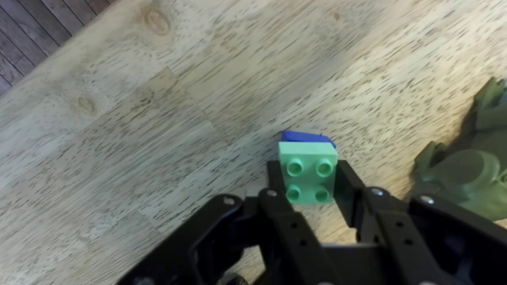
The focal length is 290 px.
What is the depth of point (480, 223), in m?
0.104
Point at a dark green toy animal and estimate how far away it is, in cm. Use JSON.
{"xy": [467, 173], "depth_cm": 17.0}
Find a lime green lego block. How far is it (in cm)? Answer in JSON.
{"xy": [308, 180], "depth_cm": 16.2}
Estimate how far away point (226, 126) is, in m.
0.188
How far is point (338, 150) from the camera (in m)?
0.200
